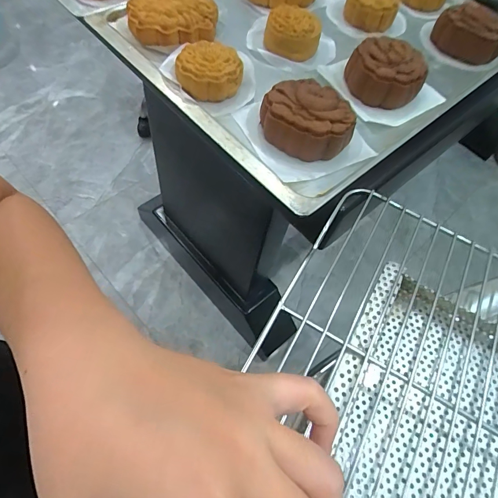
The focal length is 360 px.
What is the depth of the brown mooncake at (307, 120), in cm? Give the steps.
Edge pixels: (259, 120), (356, 120)
Physical size ≈ 8.3 cm
Size in the image = 356 - 259 = 97 px
Depth = focal length * physical size / size in the image = 360 * 8.3 / 97 = 30.8 cm
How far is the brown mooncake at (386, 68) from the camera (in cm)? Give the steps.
Edge pixels: (344, 72), (427, 72)
Physical size ≈ 8.2 cm
Size in the image = 427 - 344 = 83 px
Depth = focal length * physical size / size in the image = 360 * 8.2 / 83 = 35.6 cm
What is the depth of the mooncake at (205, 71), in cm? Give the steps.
Edge pixels: (174, 71), (243, 71)
Physical size ≈ 6.4 cm
Size in the image = 243 - 174 = 69 px
Depth = focal length * physical size / size in the image = 360 * 6.4 / 69 = 33.4 cm
